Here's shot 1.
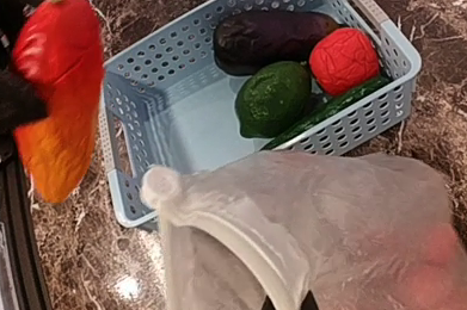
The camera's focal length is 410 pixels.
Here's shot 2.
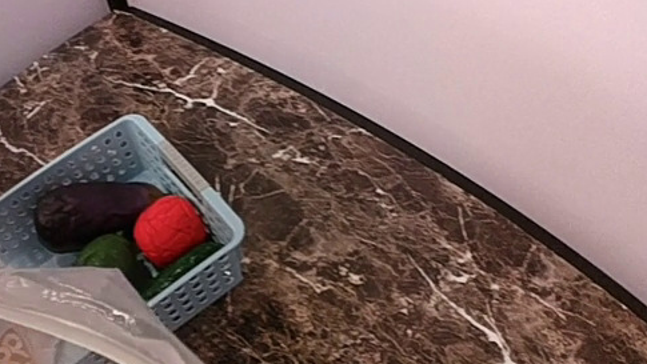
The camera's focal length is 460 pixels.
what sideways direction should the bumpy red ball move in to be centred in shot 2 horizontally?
right
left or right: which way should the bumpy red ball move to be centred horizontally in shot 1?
left
